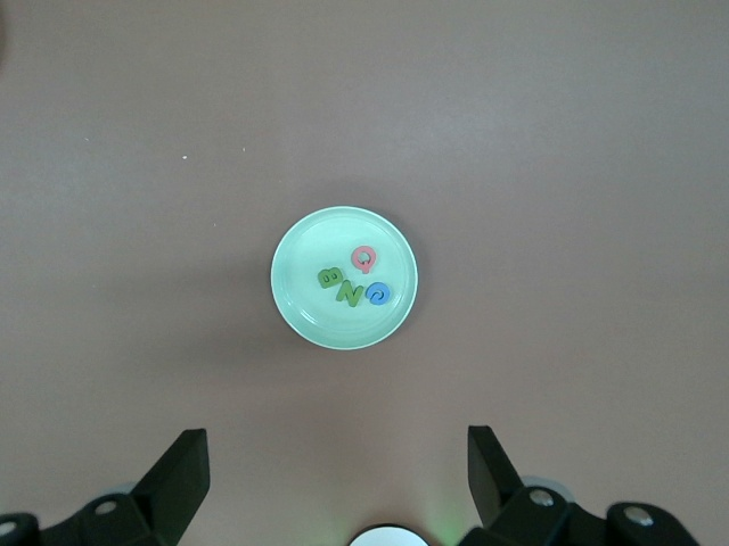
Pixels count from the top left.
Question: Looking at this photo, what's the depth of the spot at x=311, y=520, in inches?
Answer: 27 inches or so.

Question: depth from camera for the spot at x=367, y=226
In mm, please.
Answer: Around 601 millimeters.

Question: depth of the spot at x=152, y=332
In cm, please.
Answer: That's 64 centimeters.

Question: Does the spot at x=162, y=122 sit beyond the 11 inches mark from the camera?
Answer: yep

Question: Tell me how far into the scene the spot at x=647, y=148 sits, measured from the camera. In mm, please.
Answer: The depth is 580 millimeters.

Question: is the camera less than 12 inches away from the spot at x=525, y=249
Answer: nope

